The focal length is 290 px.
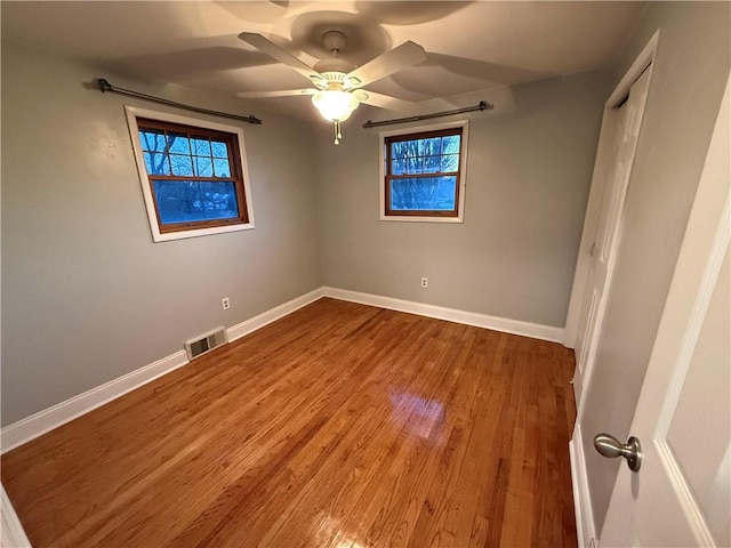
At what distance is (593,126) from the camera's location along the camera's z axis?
7.48ft

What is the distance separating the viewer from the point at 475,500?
141 centimetres

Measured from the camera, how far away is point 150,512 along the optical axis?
4.59 feet

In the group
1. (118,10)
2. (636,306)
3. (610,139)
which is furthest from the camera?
(610,139)

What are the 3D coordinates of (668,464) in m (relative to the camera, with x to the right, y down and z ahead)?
(0.51, 0.32, 0.49)

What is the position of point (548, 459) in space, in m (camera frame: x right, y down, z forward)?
(1.01, 1.02, 1.61)

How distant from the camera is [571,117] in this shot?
2.34 metres

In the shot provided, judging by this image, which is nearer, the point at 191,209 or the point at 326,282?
the point at 191,209

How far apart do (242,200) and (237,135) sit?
0.60 meters

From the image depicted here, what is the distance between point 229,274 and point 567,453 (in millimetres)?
2950

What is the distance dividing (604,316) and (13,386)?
11.1 feet

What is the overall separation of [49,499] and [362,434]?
1.61 meters

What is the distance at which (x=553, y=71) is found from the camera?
2.21 m

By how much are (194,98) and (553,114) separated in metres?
2.96

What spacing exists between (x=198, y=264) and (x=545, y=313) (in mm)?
3270

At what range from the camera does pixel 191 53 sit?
1.82 m

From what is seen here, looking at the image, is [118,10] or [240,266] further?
[240,266]

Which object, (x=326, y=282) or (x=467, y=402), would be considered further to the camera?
(x=326, y=282)

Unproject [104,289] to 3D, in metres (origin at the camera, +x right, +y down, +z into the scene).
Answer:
(-1.85, 0.11, 2.08)

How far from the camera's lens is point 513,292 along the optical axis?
9.59 ft

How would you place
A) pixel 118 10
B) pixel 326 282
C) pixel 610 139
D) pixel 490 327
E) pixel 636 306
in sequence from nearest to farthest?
1. pixel 636 306
2. pixel 118 10
3. pixel 610 139
4. pixel 490 327
5. pixel 326 282

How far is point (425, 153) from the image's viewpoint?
122 inches

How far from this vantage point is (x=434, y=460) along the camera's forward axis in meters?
1.62
